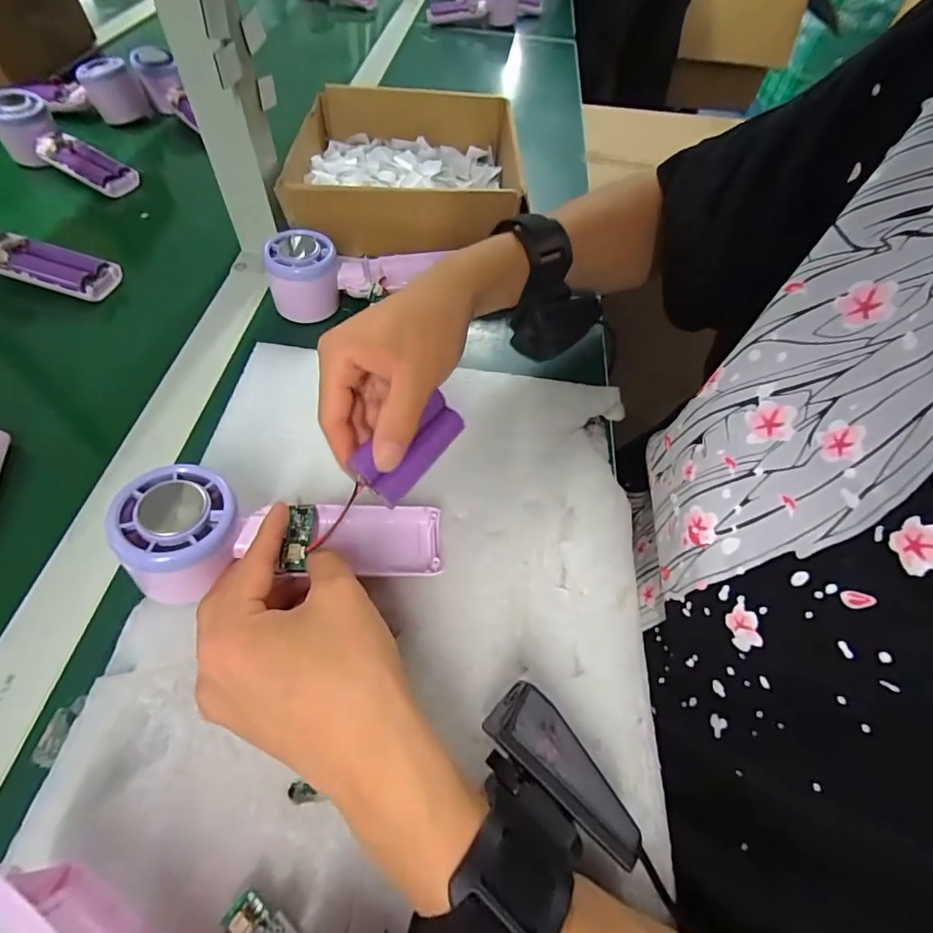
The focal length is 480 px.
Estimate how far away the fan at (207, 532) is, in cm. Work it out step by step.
Endpoints: (105, 534), (440, 534)
Physical size ~ 18.8 cm
Size in the image = 440 - 105 = 335 px
Depth = focal length * physical size / size in the image = 480 * 18.8 / 335 = 26.9 cm
